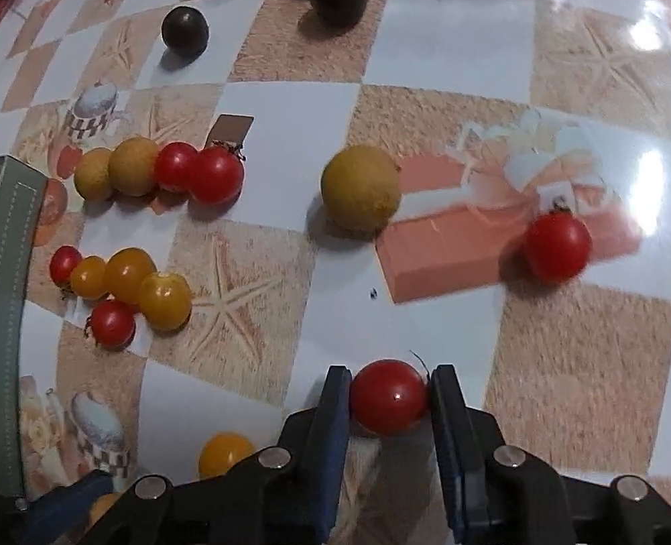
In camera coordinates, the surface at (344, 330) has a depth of 14.0 cm.
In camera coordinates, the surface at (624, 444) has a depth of 10.6 cm.
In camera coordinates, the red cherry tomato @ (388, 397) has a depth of 10.7 cm.
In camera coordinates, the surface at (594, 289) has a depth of 11.8 cm.
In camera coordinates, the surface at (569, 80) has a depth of 13.1 cm.
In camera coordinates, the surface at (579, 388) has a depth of 11.5 cm.
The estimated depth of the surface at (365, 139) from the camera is 15.0 cm.
